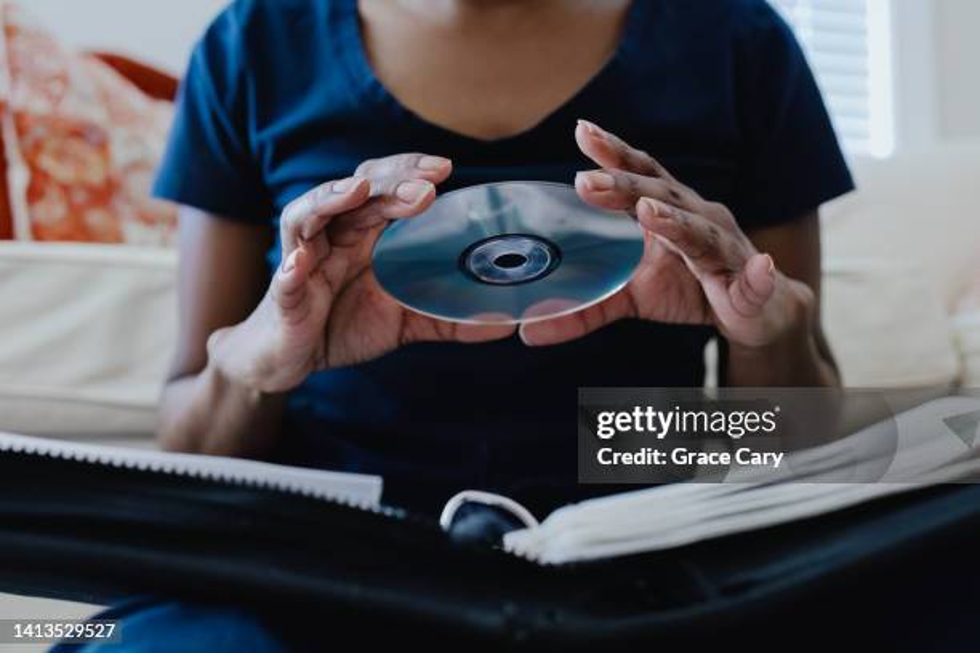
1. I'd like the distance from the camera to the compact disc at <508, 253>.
660 millimetres
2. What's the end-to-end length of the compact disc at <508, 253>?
120 millimetres
